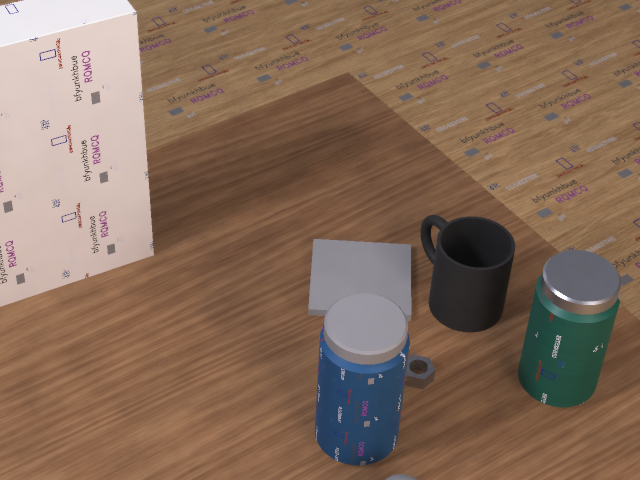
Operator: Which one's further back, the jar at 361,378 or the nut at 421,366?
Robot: the nut
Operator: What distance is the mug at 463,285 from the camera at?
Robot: approx. 1.13m
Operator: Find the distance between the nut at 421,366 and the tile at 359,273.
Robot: approx. 0.12m
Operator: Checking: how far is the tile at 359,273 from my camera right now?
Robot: approx. 1.21m
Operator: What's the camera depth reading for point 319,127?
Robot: approx. 1.38m
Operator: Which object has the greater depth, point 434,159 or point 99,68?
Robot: point 434,159
